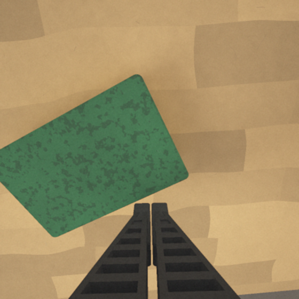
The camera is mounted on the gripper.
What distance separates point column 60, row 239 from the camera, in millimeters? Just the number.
158
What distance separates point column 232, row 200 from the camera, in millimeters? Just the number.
149
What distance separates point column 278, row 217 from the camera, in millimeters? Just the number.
157
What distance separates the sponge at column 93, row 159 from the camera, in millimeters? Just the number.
98
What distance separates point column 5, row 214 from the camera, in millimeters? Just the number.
146
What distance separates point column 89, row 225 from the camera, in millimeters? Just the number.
153
